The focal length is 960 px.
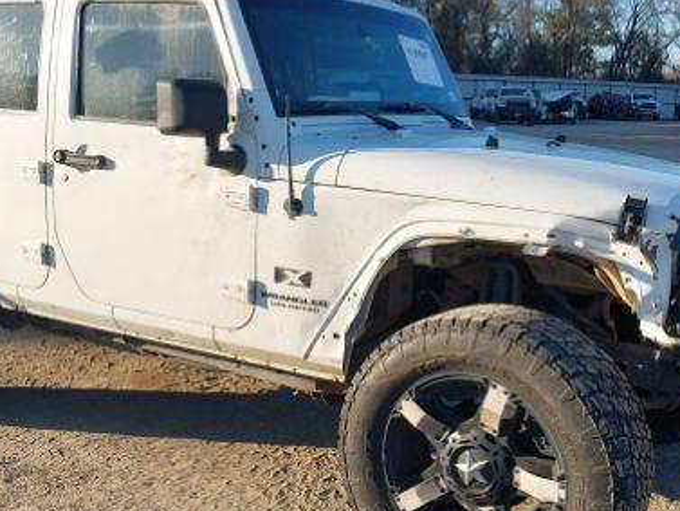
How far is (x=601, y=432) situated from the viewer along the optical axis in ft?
9.54

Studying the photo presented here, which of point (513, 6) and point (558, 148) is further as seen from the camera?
point (513, 6)

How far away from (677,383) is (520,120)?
39520mm

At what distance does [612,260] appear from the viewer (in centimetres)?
305

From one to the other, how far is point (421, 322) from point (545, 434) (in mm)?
564

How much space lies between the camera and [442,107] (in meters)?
4.57

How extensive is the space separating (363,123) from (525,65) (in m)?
74.6

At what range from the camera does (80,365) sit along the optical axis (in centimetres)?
579

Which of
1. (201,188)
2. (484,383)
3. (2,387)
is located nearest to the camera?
(484,383)

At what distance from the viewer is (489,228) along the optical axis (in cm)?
319

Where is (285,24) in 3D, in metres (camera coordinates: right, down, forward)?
(-0.22, -0.94, 3.98)

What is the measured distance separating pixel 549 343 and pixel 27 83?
2653 millimetres

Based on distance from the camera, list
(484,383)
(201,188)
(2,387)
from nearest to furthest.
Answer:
(484,383) → (201,188) → (2,387)

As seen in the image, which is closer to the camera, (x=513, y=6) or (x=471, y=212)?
(x=471, y=212)

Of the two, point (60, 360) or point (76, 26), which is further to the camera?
point (60, 360)

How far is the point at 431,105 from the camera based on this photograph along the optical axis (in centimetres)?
451

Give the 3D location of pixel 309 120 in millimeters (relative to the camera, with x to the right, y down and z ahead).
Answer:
(-119, -523, 3761)

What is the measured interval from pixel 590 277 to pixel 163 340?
180 centimetres

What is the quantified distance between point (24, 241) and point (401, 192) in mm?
1936

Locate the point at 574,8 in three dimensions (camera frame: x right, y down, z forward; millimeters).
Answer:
(18947, -19932, 79082)

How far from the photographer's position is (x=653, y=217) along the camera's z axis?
3049mm

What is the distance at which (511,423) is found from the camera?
10.3 feet

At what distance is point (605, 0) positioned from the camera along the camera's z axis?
80084 mm
